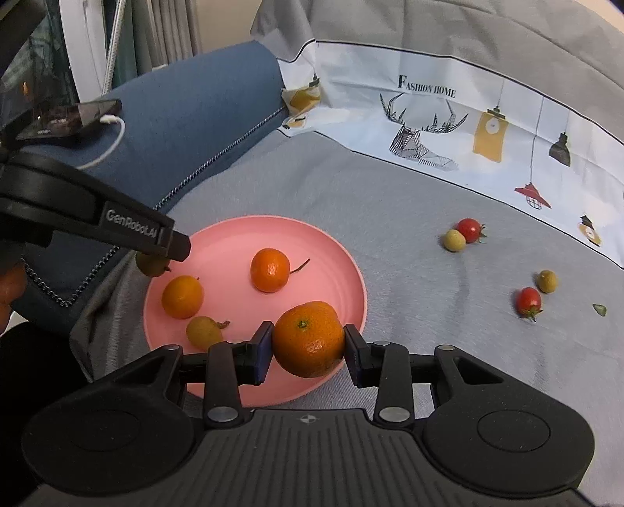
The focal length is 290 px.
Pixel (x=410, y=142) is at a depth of 471 millimetres.
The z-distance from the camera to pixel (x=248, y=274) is 284 millimetres.
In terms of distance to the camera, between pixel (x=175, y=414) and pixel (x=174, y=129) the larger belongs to pixel (x=174, y=129).
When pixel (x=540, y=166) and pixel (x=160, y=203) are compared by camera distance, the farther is pixel (x=540, y=166).
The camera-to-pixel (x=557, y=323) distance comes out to 245 millimetres.
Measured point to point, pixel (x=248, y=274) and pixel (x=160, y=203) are 148 millimetres apart.
